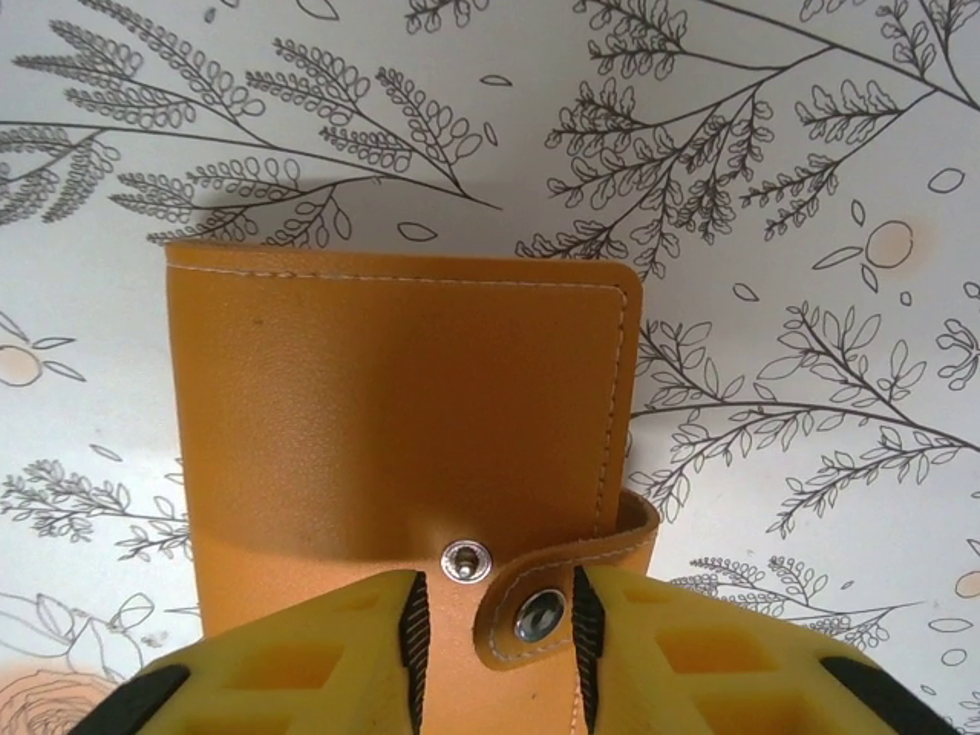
With depth held fixed, what translation aligns the gripper with the closed card holder @ (400, 415), in metres?

0.016 metres to the left and 0.025 metres up.

Along the gripper's forward direction, how far do the fingertips have left to the closed card holder @ (400, 415), in metres?

0.012 metres.

